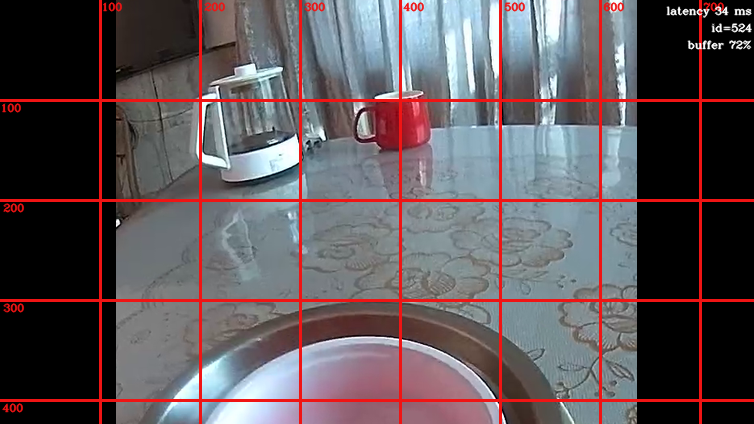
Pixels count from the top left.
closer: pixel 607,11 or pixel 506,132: pixel 506,132
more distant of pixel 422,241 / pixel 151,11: pixel 151,11
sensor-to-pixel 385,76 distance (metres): 1.9
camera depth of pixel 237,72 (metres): 0.7
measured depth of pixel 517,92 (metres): 1.9
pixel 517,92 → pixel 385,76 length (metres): 0.5
